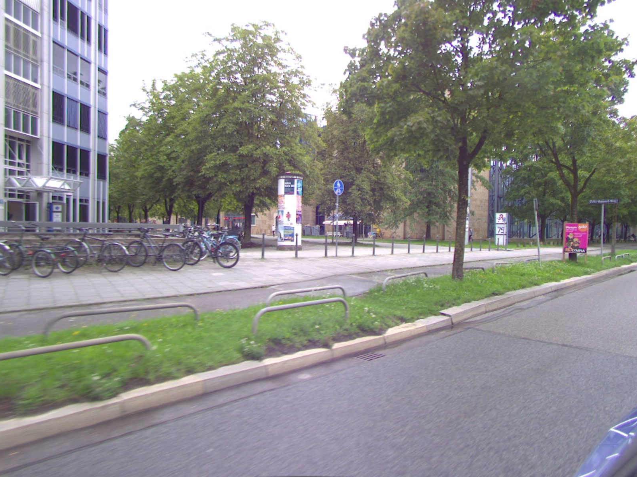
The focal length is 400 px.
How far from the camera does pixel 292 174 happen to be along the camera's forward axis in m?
21.5

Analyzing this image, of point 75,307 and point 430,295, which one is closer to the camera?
point 75,307

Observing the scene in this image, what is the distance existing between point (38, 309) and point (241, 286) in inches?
151

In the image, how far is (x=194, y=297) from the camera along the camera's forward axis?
757cm

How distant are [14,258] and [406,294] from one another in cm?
846

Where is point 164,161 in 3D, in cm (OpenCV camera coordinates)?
(-1118, -536, 2833)

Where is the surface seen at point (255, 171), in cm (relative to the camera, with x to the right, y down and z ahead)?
(-356, -368, 2223)

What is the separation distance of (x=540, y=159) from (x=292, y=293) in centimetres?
3795

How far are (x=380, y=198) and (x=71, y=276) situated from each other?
24529mm

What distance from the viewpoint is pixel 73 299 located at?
660cm

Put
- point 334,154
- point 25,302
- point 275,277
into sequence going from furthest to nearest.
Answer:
point 334,154
point 275,277
point 25,302

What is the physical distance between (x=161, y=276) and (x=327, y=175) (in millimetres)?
21673

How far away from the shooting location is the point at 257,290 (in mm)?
8463

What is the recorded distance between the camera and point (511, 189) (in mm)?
41630

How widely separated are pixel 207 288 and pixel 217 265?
3556mm

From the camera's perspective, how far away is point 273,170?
854 inches

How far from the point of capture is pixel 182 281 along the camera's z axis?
891 cm

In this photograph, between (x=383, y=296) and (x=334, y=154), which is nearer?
(x=383, y=296)

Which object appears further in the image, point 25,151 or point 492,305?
point 25,151

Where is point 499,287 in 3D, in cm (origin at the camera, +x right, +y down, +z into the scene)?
(419, 109, 930)

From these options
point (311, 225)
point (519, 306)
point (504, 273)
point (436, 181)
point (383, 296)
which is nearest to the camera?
point (383, 296)

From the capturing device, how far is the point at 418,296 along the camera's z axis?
8178 mm

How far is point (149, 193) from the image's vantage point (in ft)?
120
